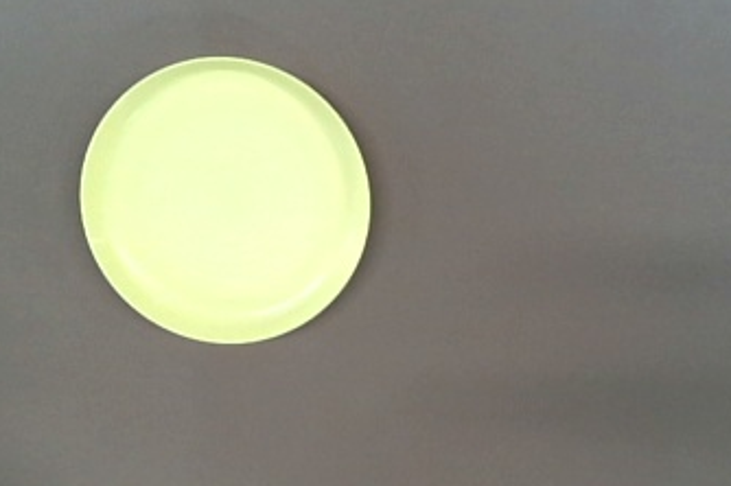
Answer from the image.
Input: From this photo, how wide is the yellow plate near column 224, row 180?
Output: 18.4 cm.
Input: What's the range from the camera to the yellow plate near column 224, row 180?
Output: 54.8 cm.
